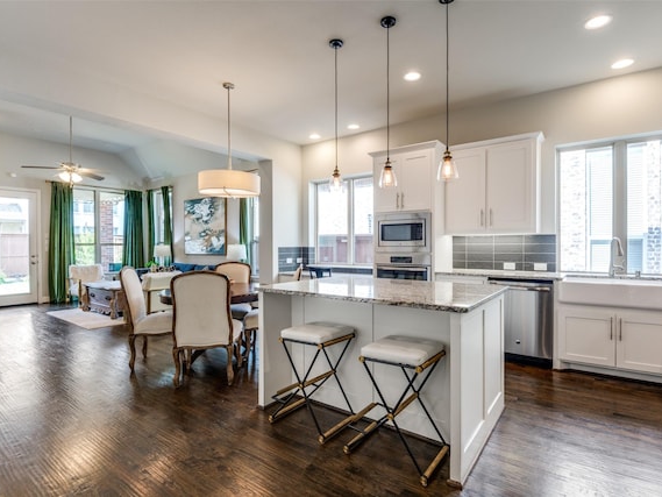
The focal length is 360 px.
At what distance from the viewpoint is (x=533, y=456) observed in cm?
207

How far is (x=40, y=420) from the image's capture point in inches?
104

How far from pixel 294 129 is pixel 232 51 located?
6.98 ft

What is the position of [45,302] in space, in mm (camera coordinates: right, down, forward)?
(-6112, 1152, 7998)

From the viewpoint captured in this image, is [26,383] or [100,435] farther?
[26,383]

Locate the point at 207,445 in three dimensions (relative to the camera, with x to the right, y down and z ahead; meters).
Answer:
(-0.76, 1.22, 2.27)

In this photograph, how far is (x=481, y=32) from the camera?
2.84 m

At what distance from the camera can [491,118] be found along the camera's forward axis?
426 centimetres

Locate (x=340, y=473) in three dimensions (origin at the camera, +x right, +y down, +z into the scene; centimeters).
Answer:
(5, 121, 196)

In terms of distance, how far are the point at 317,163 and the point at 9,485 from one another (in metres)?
5.00

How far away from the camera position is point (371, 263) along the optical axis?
553 centimetres

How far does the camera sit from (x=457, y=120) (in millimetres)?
4498

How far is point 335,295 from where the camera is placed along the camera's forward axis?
228 cm

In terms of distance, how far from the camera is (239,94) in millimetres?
4109

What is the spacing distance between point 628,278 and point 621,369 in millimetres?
872

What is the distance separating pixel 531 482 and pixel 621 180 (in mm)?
3302

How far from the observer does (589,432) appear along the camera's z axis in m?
2.32

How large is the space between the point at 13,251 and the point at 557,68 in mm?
9771

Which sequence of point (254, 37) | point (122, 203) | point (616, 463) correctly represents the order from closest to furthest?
point (616, 463) → point (254, 37) → point (122, 203)

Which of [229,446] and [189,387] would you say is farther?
[189,387]

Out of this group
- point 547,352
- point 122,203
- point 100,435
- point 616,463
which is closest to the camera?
point 616,463

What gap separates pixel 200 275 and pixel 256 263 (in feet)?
13.7

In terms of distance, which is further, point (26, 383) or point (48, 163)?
point (48, 163)
